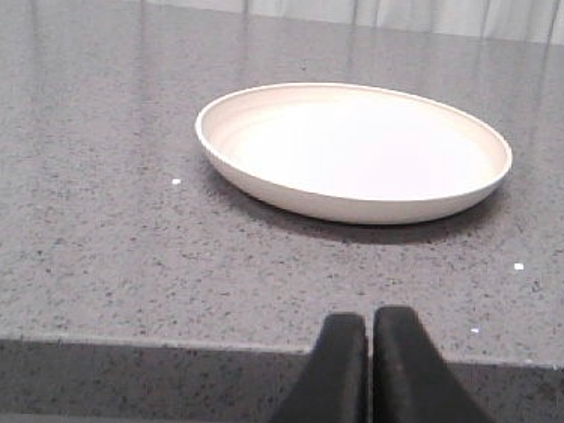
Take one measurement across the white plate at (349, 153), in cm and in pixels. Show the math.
Actual size ~ 18.6 cm
Opposite edges: (197, 134), (506, 173)
Size in pixels = sqrt((506 - 197)**2 + (173 - 134)**2) = 311 px
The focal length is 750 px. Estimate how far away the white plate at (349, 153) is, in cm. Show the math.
Depth = focal length * actual size / size in pixels = 750 * 18.6 / 311 = 44.9 cm
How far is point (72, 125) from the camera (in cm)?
50.4
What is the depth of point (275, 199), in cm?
39.4
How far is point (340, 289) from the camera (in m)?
0.352
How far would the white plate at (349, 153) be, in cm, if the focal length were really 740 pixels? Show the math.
Depth = focal length * actual size / size in pixels = 740 * 18.6 / 311 = 44.3 cm
